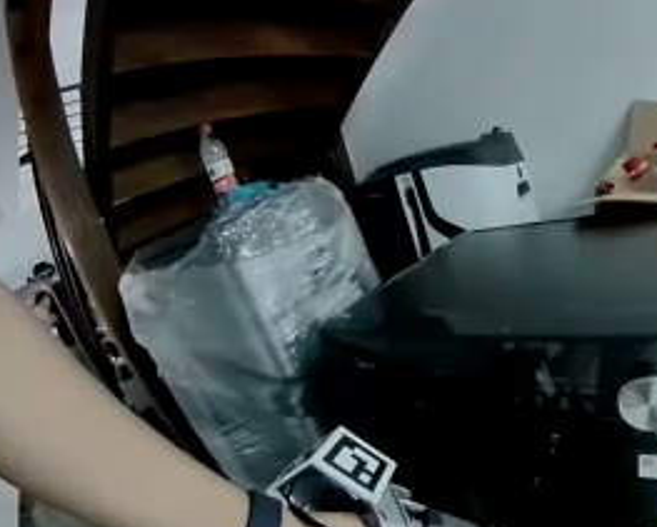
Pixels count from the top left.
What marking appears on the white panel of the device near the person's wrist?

The white panel bears a black and white square marker pattern.

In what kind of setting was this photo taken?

The photo was taken indoors, beside a wooden staircase.

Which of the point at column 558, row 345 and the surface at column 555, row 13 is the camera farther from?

The surface at column 555, row 13

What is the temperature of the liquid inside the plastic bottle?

The temperature of the bottle's contents cannot be determined from the photo.

